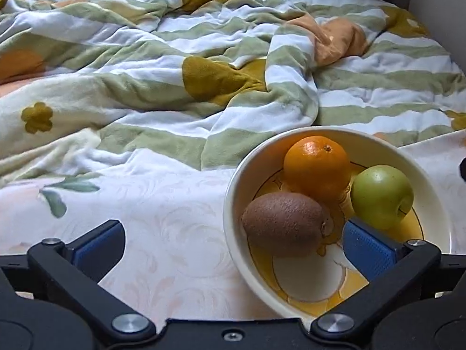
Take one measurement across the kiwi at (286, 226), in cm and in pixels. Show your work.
True size ≈ 4.8 cm
Opposite edges: (286, 192), (286, 257)
Size in pixels = 257 - 192 = 65 px
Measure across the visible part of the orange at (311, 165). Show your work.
True size ≈ 6.0 cm
Opposite edges: (284, 155), (350, 180)
Size in pixels = √((350 - 284)² + (180 - 155)²) = 71 px
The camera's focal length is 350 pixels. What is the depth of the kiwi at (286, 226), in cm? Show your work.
Distance = focal length × true size / size in pixels = 350 × 4.8 / 65 = 25.8 cm
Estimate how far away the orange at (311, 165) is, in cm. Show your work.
Distance = focal length × true size / size in pixels = 350 × 6.0 / 71 = 29.6 cm
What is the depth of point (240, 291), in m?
0.246
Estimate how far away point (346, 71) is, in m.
0.794
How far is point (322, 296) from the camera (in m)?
0.238
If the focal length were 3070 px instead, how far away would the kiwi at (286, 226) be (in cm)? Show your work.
Distance = focal length × true size / size in pixels = 3070 × 4.8 / 65 = 226.7 cm
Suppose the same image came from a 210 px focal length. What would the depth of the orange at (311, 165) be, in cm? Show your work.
Distance = focal length × true size / size in pixels = 210 × 6.0 / 71 = 17.7 cm
